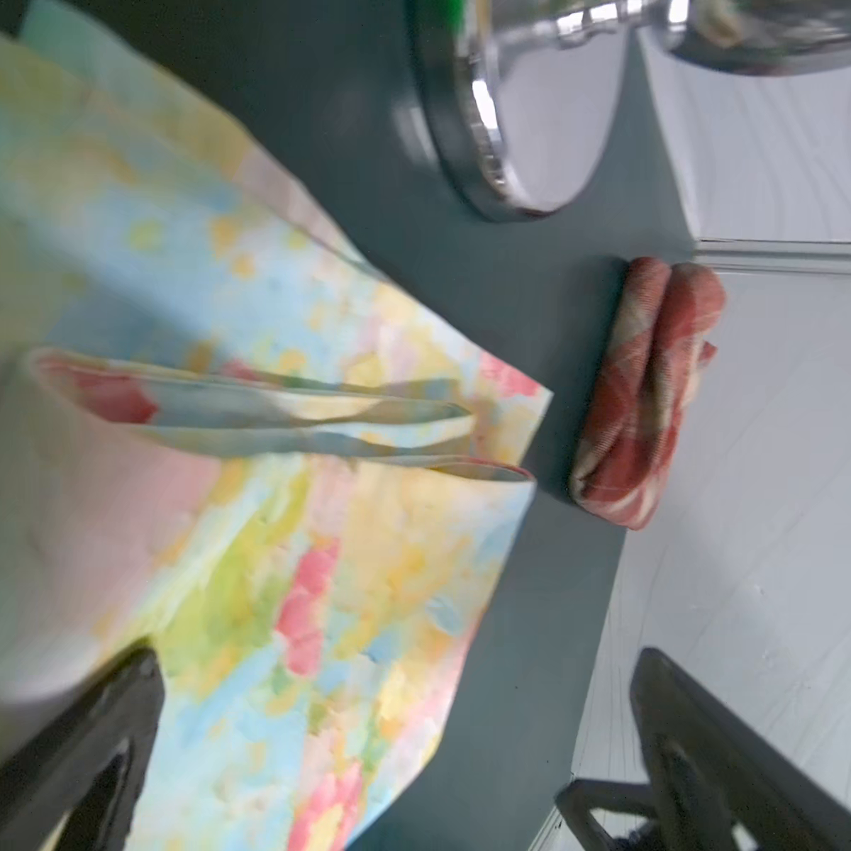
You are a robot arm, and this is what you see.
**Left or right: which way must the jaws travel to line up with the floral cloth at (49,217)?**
left

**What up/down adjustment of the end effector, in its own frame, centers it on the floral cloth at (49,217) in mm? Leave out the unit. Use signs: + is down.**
-79

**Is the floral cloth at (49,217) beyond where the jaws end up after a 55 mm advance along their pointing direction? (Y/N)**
N

